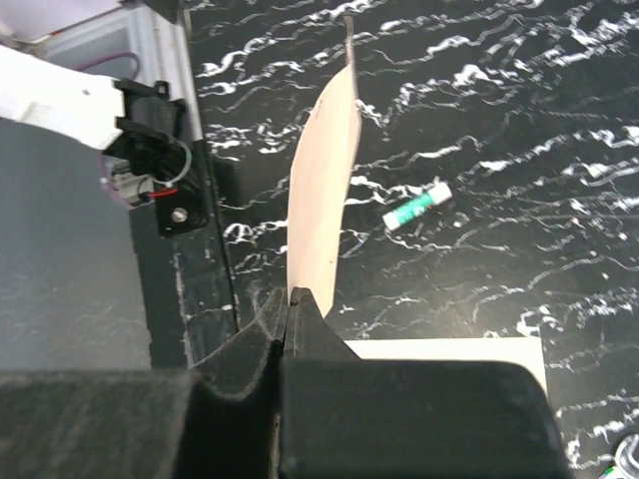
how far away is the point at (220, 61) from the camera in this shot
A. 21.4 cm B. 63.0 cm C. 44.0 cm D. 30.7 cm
B. 63.0 cm

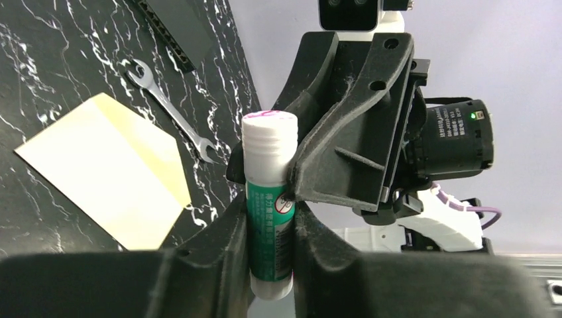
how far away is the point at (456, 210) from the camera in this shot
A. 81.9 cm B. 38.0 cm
B. 38.0 cm

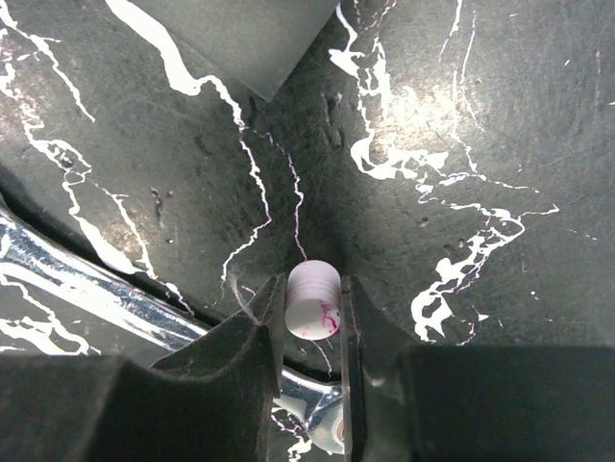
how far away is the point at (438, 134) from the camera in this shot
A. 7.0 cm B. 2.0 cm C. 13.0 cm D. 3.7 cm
C. 13.0 cm

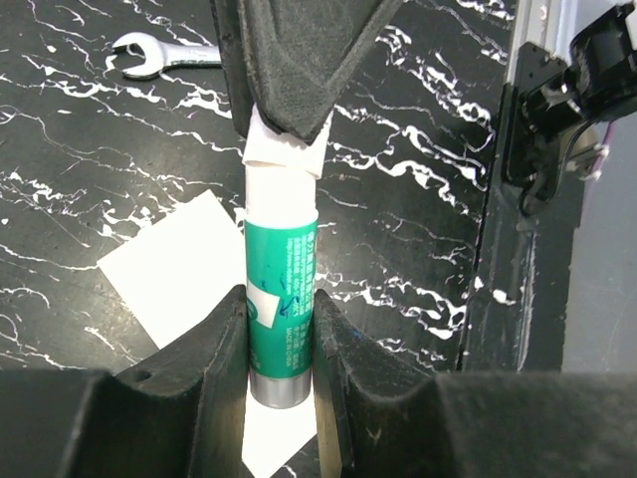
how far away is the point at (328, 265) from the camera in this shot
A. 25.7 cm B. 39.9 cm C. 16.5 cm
B. 39.9 cm

